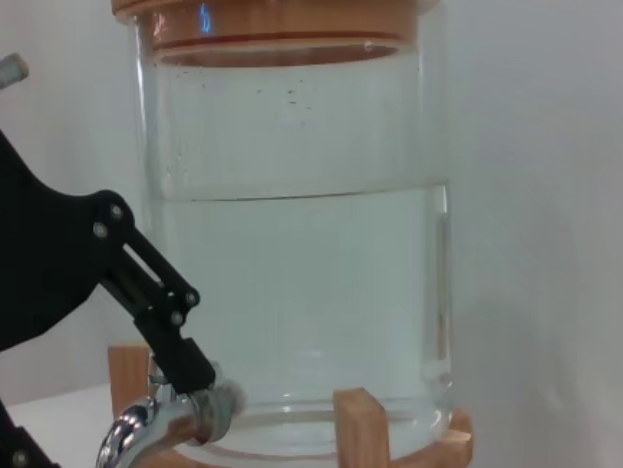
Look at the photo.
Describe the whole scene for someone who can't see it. A clear container partly filled with clear liquid sits in a wooden stand against a pale wall. It has a brown lid on top and a shiny metal tap near the bottom. Black gripper parts reach in from the left, with one touching or close to the tap.
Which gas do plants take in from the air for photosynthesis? Carbon dioxide
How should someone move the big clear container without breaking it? Slowly, with both hands, kept upright
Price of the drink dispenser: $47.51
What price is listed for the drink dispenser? $47.51
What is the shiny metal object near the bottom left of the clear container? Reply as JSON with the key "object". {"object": "faucet"}
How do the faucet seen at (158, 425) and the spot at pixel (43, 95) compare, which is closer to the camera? The faucet seen at (158, 425)
